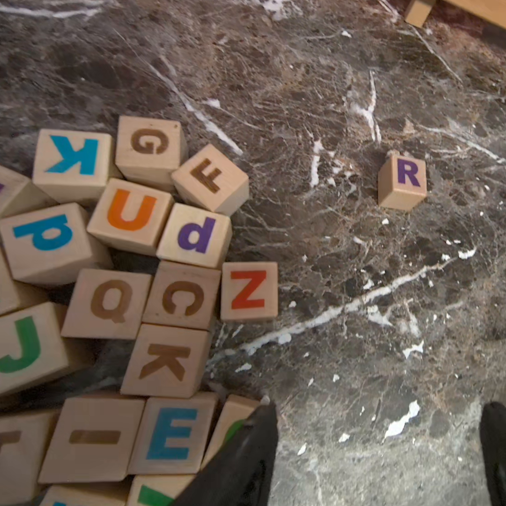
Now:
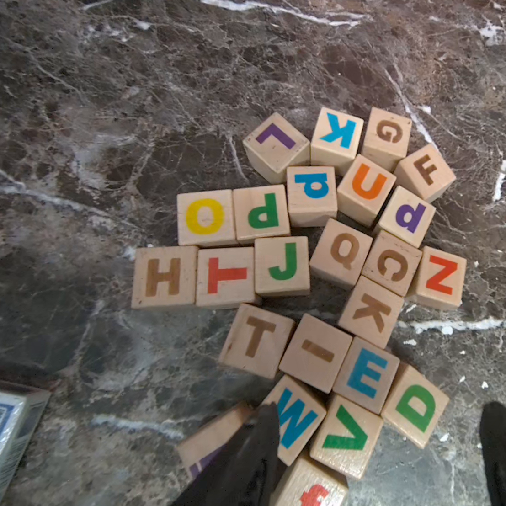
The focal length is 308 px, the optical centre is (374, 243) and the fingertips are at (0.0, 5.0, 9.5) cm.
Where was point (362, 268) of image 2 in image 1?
[142, 314]
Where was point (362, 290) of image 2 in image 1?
[147, 341]
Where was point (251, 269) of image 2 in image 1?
out of view
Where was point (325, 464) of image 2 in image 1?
out of view
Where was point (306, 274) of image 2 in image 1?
[58, 349]
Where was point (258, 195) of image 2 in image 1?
out of view
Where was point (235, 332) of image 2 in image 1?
out of view
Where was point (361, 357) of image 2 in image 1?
[160, 419]
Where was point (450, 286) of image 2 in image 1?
[261, 298]
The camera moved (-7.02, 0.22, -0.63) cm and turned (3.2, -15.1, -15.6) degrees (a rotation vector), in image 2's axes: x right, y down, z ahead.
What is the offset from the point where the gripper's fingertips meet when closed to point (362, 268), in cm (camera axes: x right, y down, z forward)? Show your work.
In image 1: (142, 314)
Lens distortion: small
Without the rotation = (142, 314) rotated by (-3.2, 15.1, 15.6) degrees = (238, 274)
Parallax in x = 238 - 362 = -124 px
Pixels from centre = 238 - 374 = -136 px
Depth = (focal length × move right - pixels from centre × move ahead) / parallax = (308 × (-7.02) - (-136) × (-0.63)) / (-124) = (-2162.16 - 85.68) / (-124) = -2247.84 / (-124) = 18.1 cm
Right of the camera = (x - centre x) × depth / focal length = (362 - 374) × 18.1 / 308 = -0.7 cm
Down from the camera = (y - centre y) × depth / focal length = (268 - 243) × 18.1 / 308 = 1.5 cm
From the fingertips = (right, down, depth) - fingertips = (-0.7, 1.5, 18.1) - (0.0, 5.0, 9.5) = (-0.7, -3.5, 8.6) cm
Between the fingers? no
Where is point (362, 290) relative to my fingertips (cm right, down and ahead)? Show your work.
In image 1: (147, 341)
Lens distortion: small
Without the rotation = (147, 341) rotated by (-3.2, 15.1, 15.6) degrees = (235, 298)
Parallax in x = 235 - 362 = -127 px
Pixels from centre = 235 - 374 = -139 px
Depth = (focal length × move right - pixels from centre × move ahead) / parallax = (308 × (-7.02) - (-139) × (-0.63)) / (-127) = (-2162.16 - 87.57) / (-127) = -2249.73 / (-127) = 17.7 cm
Right of the camera = (x - centre x) × depth / focal length = (362 - 374) × 17.7 / 308 = -0.7 cm
Down from the camera = (y - centre y) × depth / focal length = (290 - 243) × 17.7 / 308 = 2.7 cm
From the fingertips = (right, down, depth) - fingertips = (-0.7, 2.7, 17.7) - (0.0, 5.0, 9.5) = (-0.7, -2.3, 8.2) cm
Between the fingers? no
